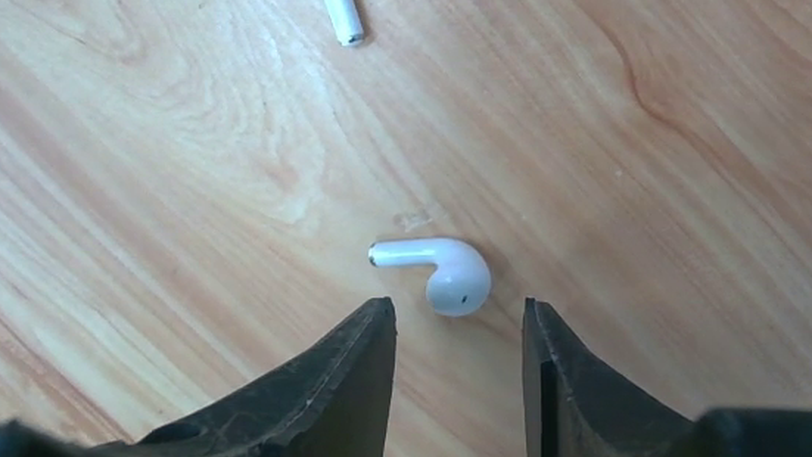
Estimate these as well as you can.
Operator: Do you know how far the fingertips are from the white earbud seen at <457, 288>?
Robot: 8 millimetres.
